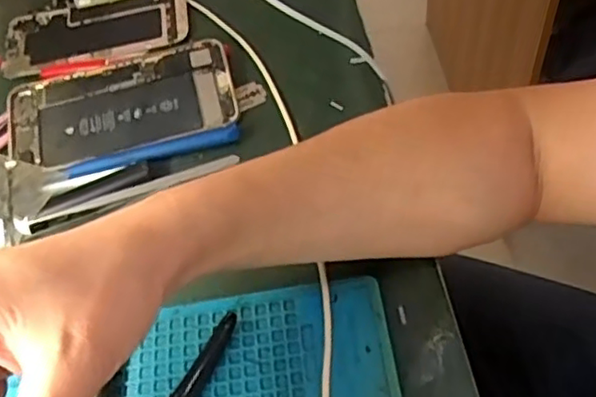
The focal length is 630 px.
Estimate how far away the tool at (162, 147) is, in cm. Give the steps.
Opposite edges: (64, 175), (241, 130)
Actual size across the line of sight ~ 12.2 cm
Size in pixels = sqrt((241 - 64)**2 + (175 - 130)**2) = 183 px
Depth = focal length * actual size / size in pixels = 630 * 12.2 / 183 = 42.0 cm
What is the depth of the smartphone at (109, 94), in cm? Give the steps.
Opposite edges: (10, 134), (232, 77)
Actual size across the line of sight ~ 16.4 cm
Size in pixels = sqrt((232 - 10)**2 + (134 - 77)**2) = 229 px
Depth = focal length * actual size / size in pixels = 630 * 16.4 / 229 = 45.1 cm
